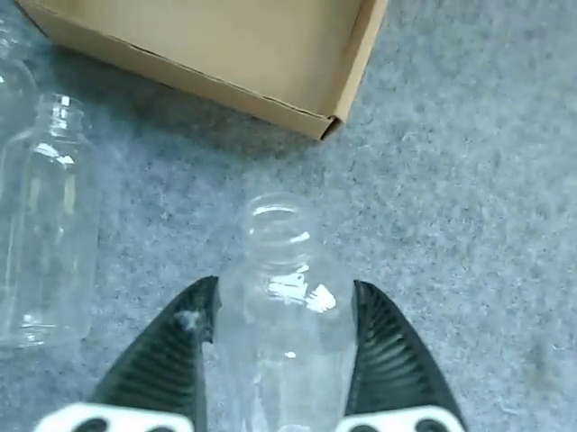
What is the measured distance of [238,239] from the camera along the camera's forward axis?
214 mm

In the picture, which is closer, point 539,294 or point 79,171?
point 79,171

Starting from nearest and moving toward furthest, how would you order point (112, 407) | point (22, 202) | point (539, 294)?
point (112, 407) < point (22, 202) < point (539, 294)

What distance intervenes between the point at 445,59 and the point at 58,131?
0.694 ft

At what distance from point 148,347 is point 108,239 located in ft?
0.44

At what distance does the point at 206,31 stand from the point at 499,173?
0.590 ft

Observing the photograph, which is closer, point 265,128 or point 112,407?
point 112,407

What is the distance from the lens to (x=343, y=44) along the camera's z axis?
0.22 m

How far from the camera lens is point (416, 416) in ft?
0.25

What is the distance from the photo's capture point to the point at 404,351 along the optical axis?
0.300 ft

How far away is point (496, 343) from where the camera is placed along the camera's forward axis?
228 mm

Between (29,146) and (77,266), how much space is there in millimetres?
65

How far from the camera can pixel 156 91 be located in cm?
21.2

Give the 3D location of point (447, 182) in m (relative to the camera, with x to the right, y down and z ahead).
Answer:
(0.083, -0.019, 0.229)

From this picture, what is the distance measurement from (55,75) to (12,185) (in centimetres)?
6.0

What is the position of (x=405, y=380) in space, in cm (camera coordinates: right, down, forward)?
(2.2, 3.4, 8.4)

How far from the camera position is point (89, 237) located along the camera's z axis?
20.5 cm

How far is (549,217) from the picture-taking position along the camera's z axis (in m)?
0.24

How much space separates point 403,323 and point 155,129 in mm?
166

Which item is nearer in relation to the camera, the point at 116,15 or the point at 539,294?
the point at 116,15

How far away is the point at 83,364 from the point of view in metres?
0.20

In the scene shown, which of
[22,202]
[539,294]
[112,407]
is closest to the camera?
[112,407]

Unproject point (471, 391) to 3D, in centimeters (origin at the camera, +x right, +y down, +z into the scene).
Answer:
(9.5, 9.6, 22.5)
